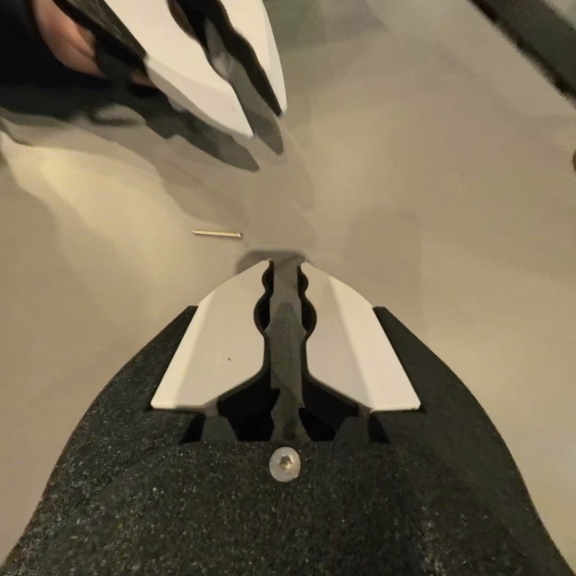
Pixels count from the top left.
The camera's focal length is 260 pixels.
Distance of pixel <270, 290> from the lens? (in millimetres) 120 millimetres, roughly.
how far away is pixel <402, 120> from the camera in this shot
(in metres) Approximately 0.230 metres.
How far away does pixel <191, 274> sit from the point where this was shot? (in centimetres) Roughly 16.2 centimetres from the viewpoint.
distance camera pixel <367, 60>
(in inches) Close to 9.9 inches.
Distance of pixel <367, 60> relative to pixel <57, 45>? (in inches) Around 9.7 inches.
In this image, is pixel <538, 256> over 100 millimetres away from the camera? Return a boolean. True
